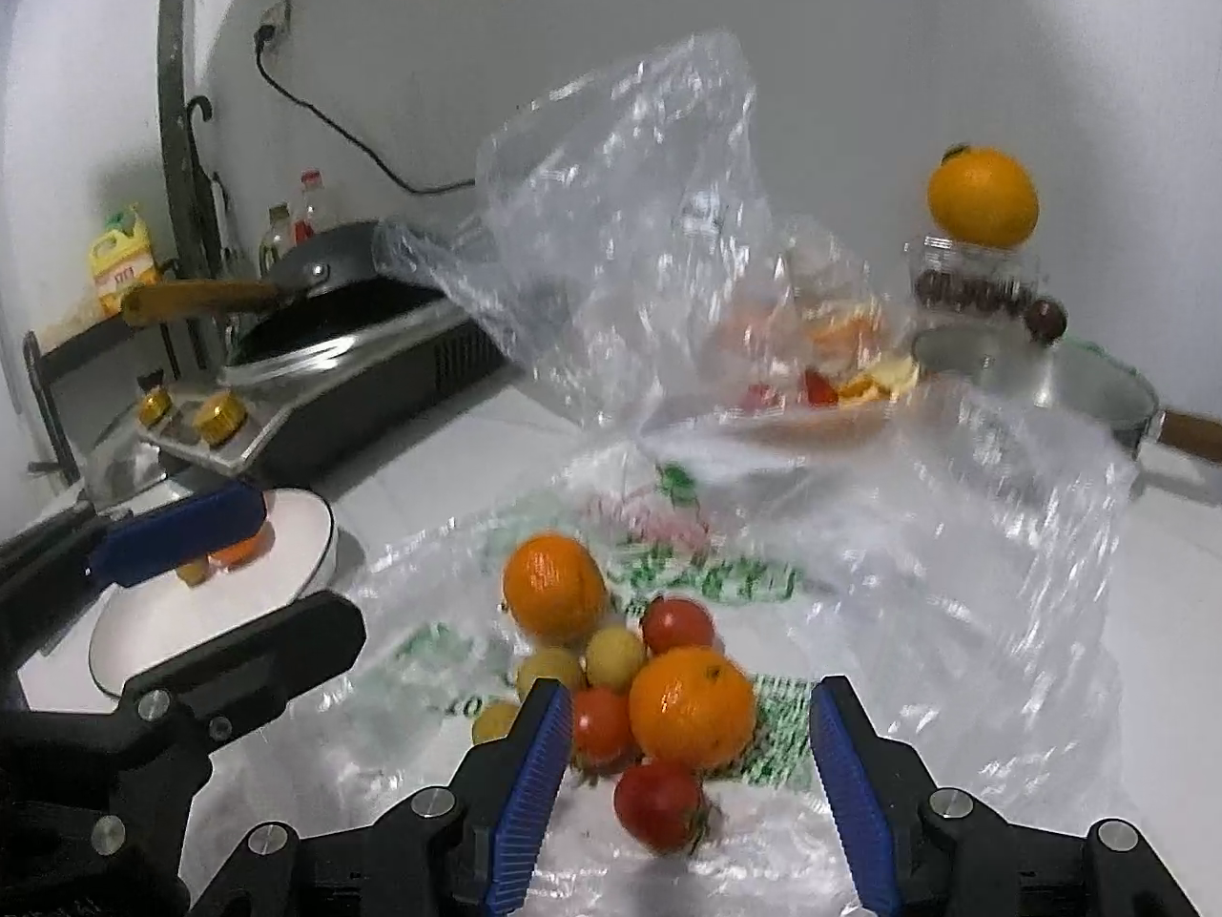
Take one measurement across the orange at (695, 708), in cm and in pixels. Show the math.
Actual size ≈ 3.9 cm
Edges: (629, 708), (755, 708)
Size in the image = 755 - 629 = 126 px
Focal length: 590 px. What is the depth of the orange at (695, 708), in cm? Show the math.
Depth = focal length · actual size / size in the image = 590 · 3.9 / 126 = 18.3 cm
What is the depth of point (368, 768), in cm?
18.2
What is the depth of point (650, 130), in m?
0.303
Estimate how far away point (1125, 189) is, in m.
0.390
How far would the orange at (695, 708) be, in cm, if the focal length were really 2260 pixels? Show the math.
Depth = focal length · actual size / size in the image = 2260 · 3.9 / 126 = 70.0 cm
